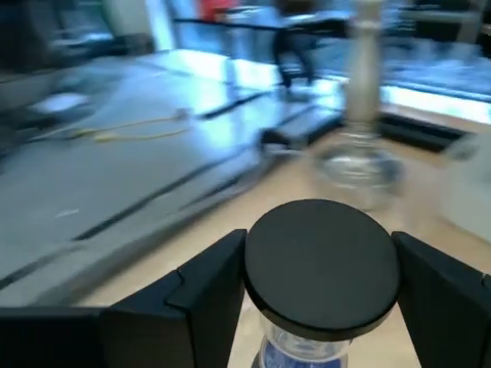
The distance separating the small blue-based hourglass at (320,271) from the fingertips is 1.8 centimetres.
